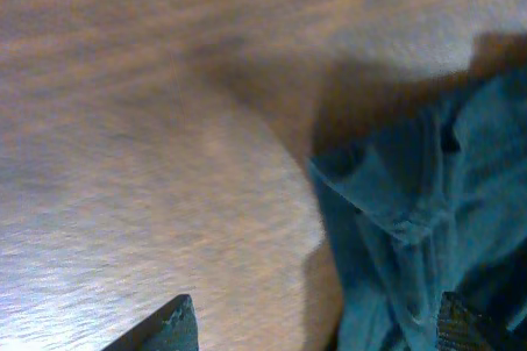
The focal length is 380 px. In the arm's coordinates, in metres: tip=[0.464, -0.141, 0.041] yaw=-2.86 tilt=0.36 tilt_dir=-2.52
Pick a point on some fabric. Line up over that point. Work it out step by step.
Fabric: pixel (488, 202)
Where the gripper would land: (271, 226)
Gap right in the image ≈ 0.084 m
Gap up in the image ≈ 0.005 m
Image right, in the arm's axes = (cos(yaw), sin(yaw)) = (cos(-2.86), sin(-2.86)) = (-0.961, -0.278)
Image up, in the arm's axes = (-sin(yaw), cos(yaw)) = (0.278, -0.961)
Move = gap right · image right + gap up · image up = 0.084 · (-0.961, -0.278) + 0.005 · (0.278, -0.961) = (-0.079, -0.028) m
Goal = tip + move = (0.464, -0.141) + (-0.079, -0.028) = (0.385, -0.169) m
Length of the move = √((-0.079)² + (-0.028)²) = 0.084 m
Lined up before moving (within 0.02 m)? 0.084 ≥ 0.02, so no
